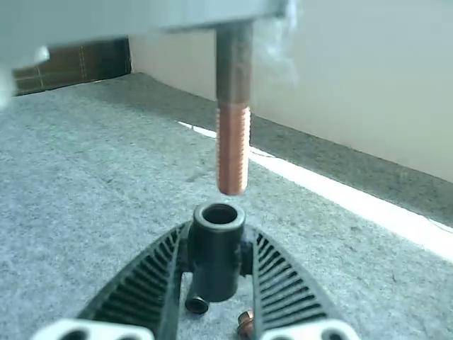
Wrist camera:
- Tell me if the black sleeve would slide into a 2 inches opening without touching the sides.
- yes
